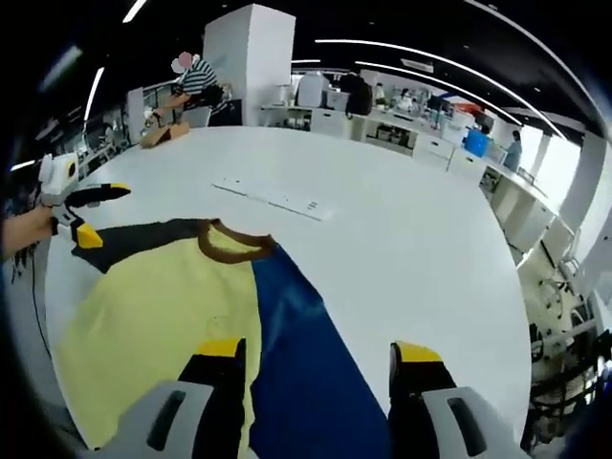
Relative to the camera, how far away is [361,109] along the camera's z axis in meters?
1.770

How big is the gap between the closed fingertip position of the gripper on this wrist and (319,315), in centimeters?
8.9

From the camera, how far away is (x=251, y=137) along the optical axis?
76.0cm

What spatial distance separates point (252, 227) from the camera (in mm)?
327

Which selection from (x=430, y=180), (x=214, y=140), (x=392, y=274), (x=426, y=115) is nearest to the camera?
(x=392, y=274)

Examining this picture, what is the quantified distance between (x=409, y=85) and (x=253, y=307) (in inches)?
236.38

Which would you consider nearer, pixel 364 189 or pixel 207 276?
pixel 207 276

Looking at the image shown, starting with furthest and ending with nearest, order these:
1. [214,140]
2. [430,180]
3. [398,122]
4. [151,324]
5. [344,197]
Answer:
1. [398,122]
2. [214,140]
3. [430,180]
4. [344,197]
5. [151,324]

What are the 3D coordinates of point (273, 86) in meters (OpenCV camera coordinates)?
(-0.508, -2.028, 1.929)

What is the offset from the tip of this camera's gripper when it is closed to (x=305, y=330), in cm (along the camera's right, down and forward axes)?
(-2.0, 3.2, 7.2)

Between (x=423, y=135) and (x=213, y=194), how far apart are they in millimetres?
2011

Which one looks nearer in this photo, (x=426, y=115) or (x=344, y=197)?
(x=344, y=197)

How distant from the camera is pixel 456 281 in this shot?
0.878ft

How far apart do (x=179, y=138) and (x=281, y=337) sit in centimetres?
128.6

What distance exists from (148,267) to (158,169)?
53.9 cm

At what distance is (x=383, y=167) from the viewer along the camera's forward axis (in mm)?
571

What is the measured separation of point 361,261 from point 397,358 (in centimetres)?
21.3

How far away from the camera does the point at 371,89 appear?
1.685 meters

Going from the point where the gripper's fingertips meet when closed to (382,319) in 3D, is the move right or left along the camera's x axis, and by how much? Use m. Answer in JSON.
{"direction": "right", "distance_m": 0.070}

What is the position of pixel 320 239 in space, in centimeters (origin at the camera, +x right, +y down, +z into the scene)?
(1.0, -1.2, 31.5)

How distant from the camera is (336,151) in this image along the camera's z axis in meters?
0.638

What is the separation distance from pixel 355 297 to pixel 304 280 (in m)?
0.067

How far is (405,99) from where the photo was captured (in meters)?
3.869

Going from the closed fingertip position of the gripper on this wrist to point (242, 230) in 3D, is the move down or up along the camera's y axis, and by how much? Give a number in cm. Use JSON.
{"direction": "up", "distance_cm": 8.2}

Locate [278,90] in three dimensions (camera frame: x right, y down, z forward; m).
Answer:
(-0.439, -1.941, 1.929)

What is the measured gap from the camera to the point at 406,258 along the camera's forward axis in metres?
0.298

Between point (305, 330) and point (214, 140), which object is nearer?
point (305, 330)
